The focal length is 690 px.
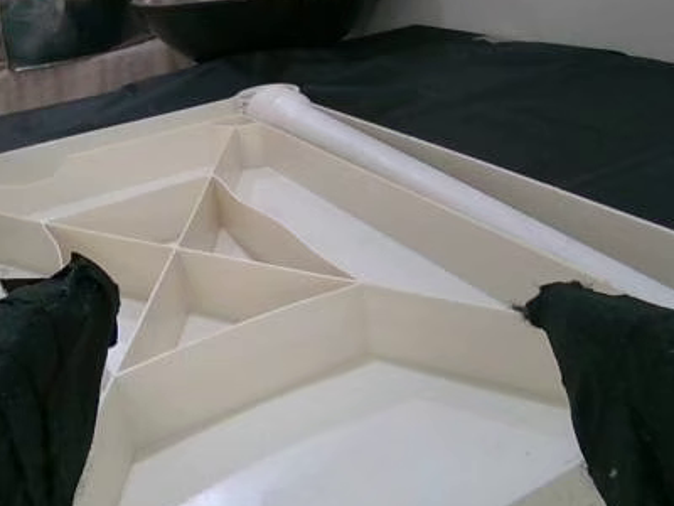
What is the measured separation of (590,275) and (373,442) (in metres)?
0.110

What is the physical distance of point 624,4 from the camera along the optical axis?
0.707m

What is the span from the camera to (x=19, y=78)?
3.467ft

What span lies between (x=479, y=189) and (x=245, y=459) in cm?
20.1

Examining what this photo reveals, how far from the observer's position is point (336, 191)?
432mm

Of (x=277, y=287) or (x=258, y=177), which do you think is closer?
(x=277, y=287)

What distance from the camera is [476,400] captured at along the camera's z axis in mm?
271

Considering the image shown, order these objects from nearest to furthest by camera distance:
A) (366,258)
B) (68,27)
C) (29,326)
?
(29,326) → (366,258) → (68,27)

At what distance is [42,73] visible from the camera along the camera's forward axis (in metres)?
1.067

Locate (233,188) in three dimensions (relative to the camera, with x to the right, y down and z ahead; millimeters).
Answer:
(-70, -44, 457)

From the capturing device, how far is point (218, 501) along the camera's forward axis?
234 millimetres

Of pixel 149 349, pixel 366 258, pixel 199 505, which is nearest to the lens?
pixel 199 505

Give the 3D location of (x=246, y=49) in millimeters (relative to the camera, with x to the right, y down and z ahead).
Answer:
(-121, -272, 896)

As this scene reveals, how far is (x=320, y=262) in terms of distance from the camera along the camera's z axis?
32.0 centimetres

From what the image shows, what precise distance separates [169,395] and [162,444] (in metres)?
0.018

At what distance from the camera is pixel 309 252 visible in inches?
12.95

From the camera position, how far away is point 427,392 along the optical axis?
278 mm

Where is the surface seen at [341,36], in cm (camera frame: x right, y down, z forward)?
(0.5, -30.2, 94.0)

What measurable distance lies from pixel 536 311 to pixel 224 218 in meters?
0.309

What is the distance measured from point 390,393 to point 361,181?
16.4 cm

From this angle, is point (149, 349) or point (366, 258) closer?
point (149, 349)

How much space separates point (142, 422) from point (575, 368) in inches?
7.84

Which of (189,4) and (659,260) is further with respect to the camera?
(189,4)
